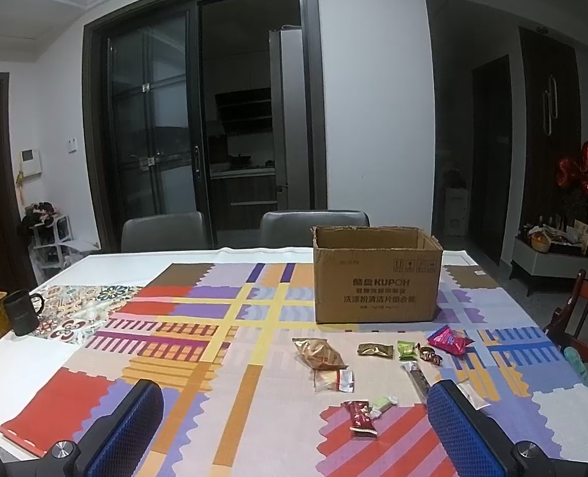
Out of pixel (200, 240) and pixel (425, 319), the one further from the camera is pixel (200, 240).
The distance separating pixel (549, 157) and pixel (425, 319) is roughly two hundred fifty-nine centimetres.
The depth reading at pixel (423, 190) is one hundred sixty-six centimetres.
